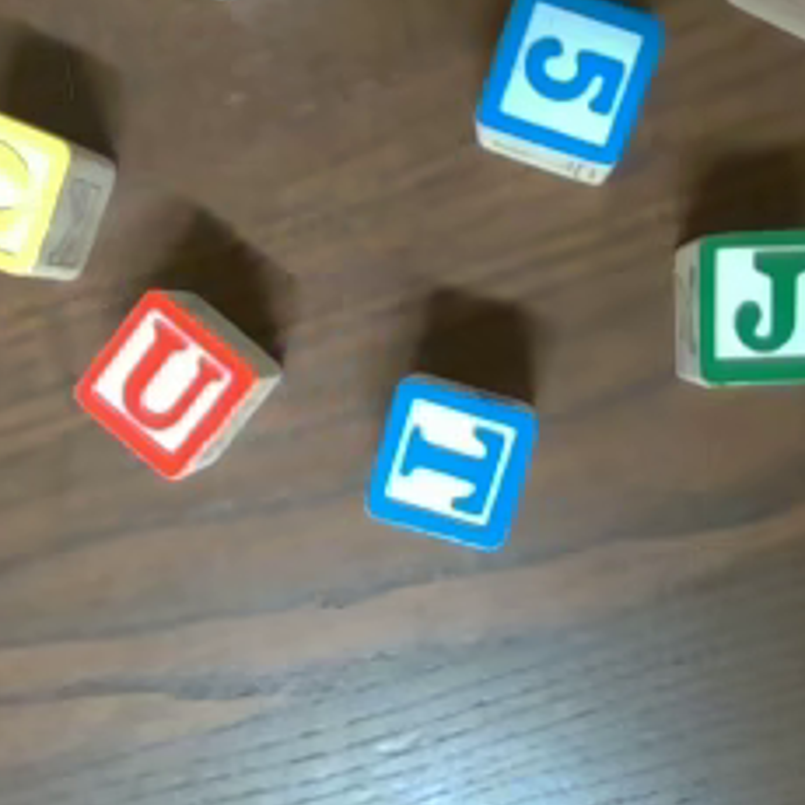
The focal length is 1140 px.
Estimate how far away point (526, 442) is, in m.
0.237
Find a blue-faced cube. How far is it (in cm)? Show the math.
Pixel: (456, 428)
Edges: (381, 442), (523, 482)
Apparent size = sqrt((523 - 381)^2 + (482 - 442)^2) = 148 px
Real size ≈ 3.1 cm
Depth = focal length * real size / apparent size = 1140 * 3.1 / 148 = 23.9 cm
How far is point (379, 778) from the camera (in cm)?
28.4
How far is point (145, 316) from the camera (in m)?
0.241
